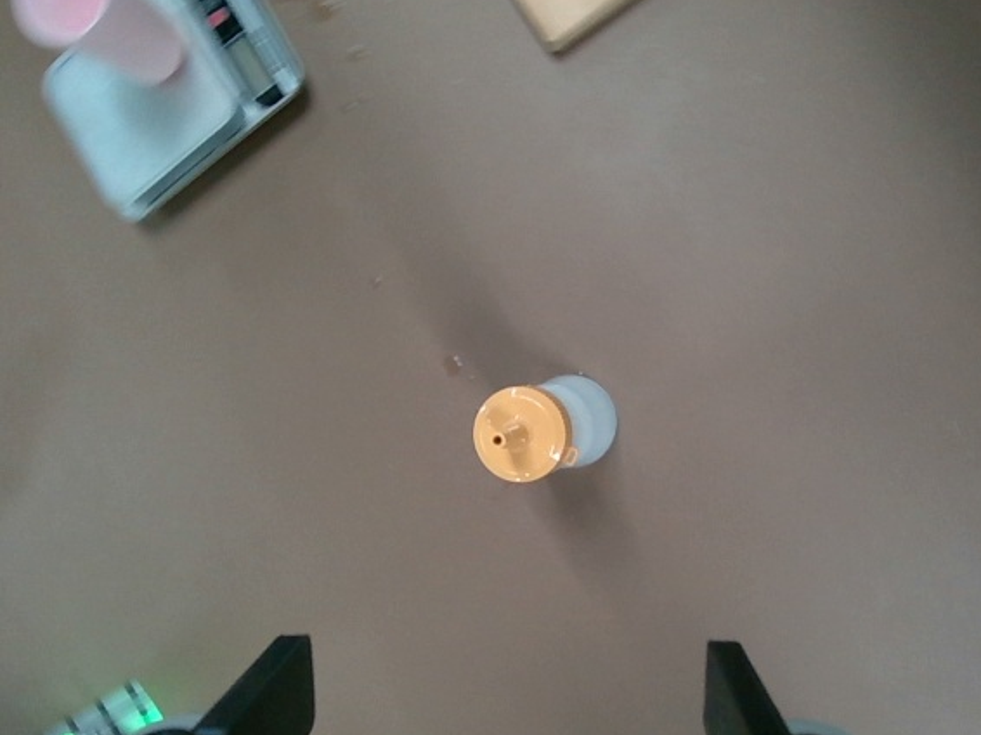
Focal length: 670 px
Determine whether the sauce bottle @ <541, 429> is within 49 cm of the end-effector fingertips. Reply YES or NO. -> YES
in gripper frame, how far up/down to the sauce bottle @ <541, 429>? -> up by 2.7 cm
